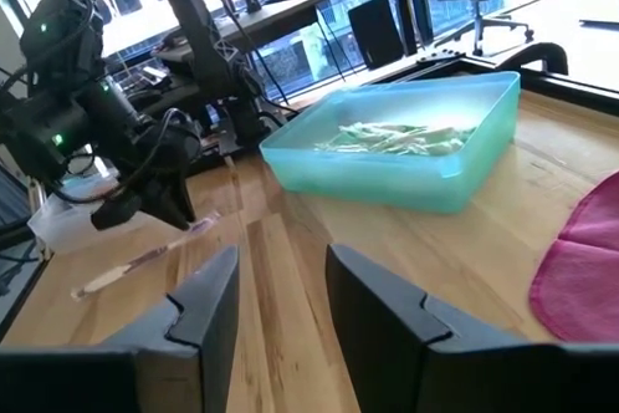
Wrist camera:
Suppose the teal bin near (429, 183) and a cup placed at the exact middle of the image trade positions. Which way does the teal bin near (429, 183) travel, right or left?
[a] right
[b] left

b

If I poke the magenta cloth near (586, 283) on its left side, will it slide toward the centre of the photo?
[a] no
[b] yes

a

